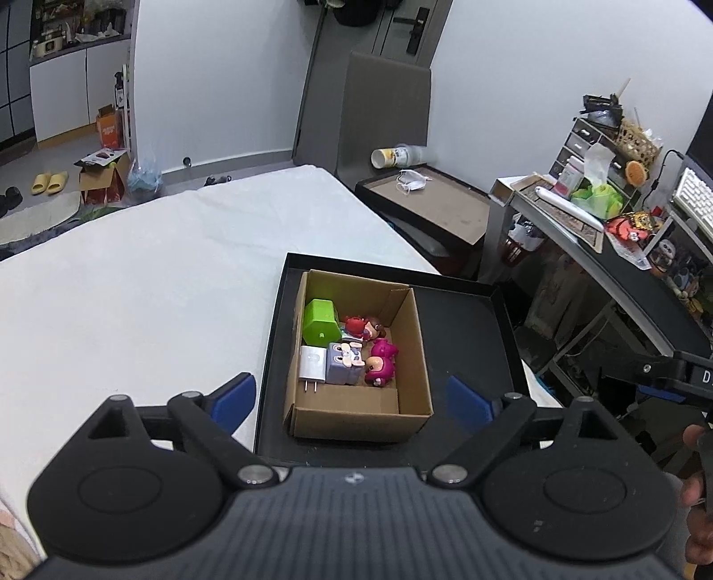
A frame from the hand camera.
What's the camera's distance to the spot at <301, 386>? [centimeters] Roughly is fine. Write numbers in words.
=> Forty centimetres.
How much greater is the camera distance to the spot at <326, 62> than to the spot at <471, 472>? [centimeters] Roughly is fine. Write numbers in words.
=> One hundred twenty-five centimetres.
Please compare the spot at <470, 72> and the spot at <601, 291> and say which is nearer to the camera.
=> The spot at <601, 291>.
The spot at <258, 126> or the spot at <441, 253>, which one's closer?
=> The spot at <441, 253>.
